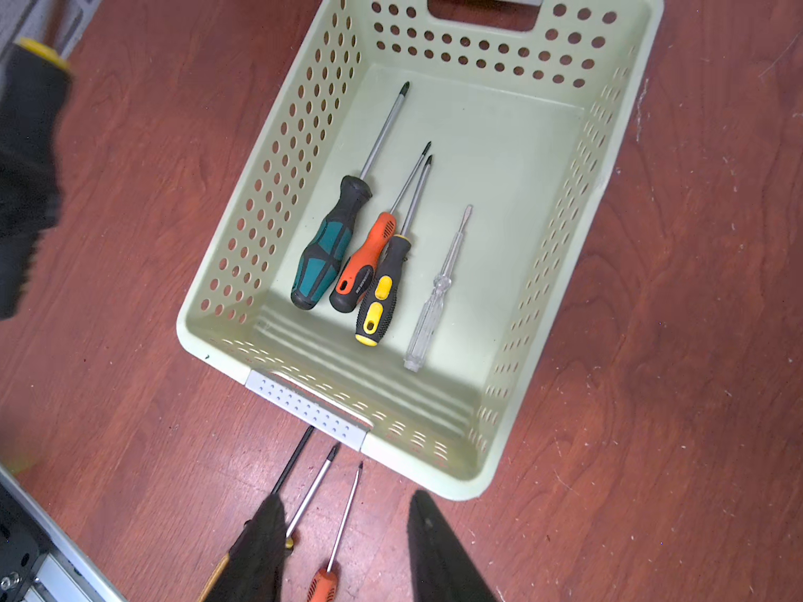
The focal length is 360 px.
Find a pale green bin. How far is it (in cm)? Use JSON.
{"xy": [520, 104], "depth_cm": 29.3}
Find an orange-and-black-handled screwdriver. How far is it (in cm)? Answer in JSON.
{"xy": [326, 579], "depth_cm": 25.3}
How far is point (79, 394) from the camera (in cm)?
34.6
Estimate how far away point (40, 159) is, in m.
0.129
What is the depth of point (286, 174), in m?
0.284
